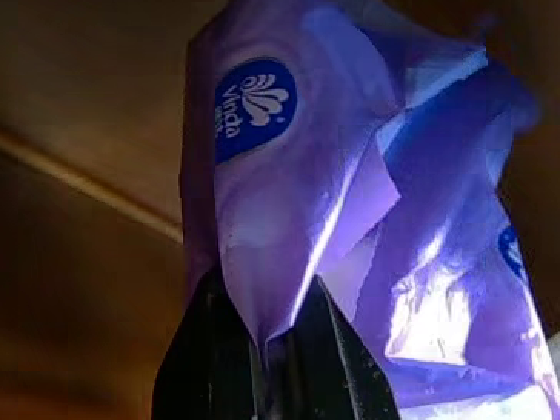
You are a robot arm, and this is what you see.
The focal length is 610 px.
[request] Camera-to-purple box at pixel column 370, row 219 range? A rough figure will do.
[reply] 11 centimetres
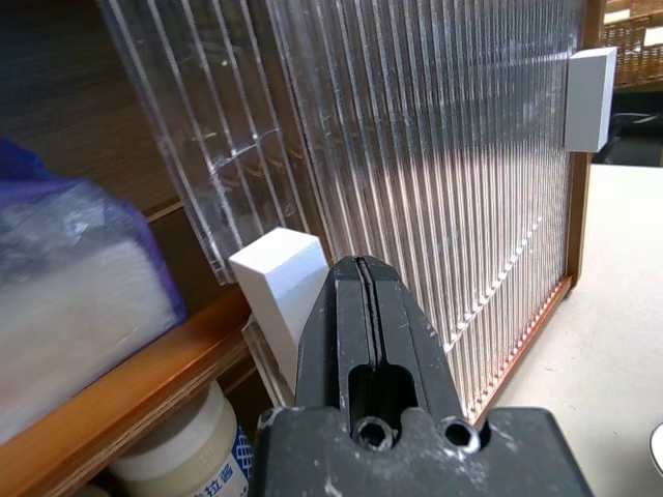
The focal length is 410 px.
[request] Camera-to-point column 458, row 212 range? A rough figure will do.
[reply] 18 centimetres
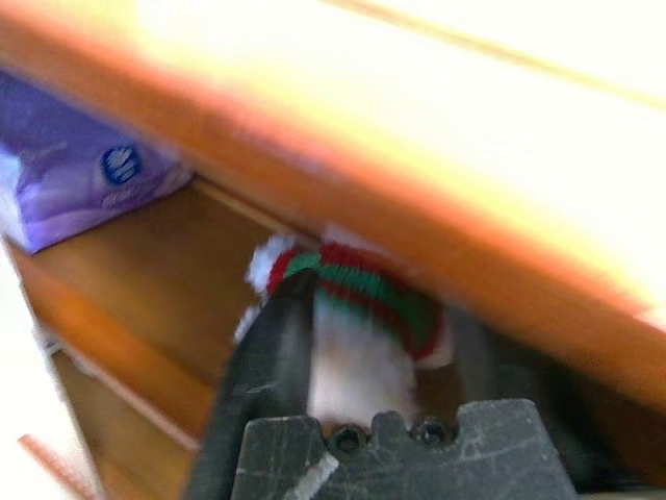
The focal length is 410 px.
[request] Camera-to-point column 618, row 317 range? A rough figure will do.
[reply] 7 centimetres
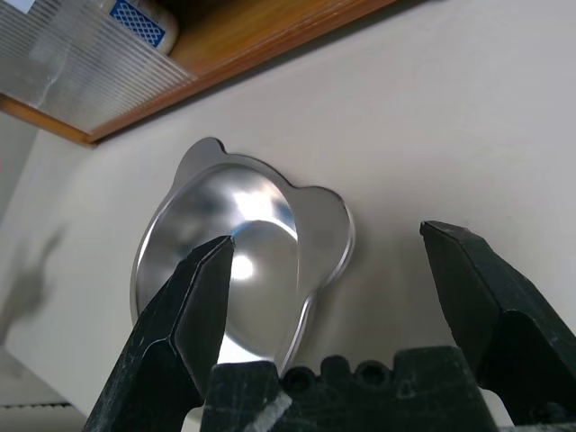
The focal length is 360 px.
[request] Camera-to-blue-printed label at pixel column 139, row 17 range? A rough figure will do.
[reply] 29 centimetres
